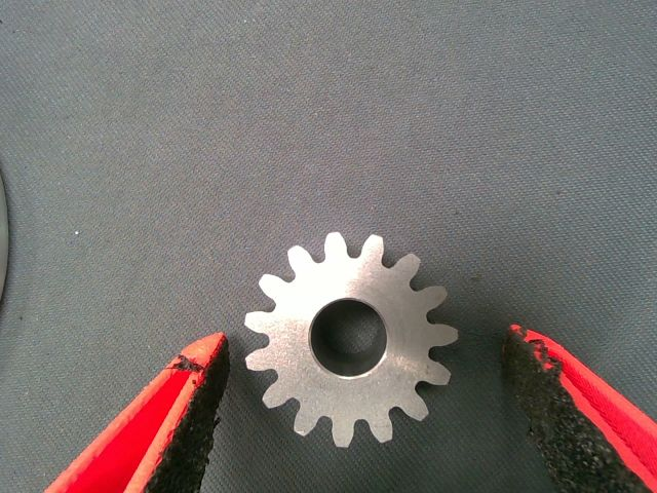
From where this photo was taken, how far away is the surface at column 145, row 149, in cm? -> Close to 10.7 centimetres.
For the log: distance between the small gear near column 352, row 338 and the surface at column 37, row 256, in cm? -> Approximately 8.7 centimetres.
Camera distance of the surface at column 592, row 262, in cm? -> I'd estimate 10.0 centimetres.
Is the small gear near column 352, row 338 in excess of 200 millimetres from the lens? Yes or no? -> no
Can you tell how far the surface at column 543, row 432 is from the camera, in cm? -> 7.4 centimetres, roughly.
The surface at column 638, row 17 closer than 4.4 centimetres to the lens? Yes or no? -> no
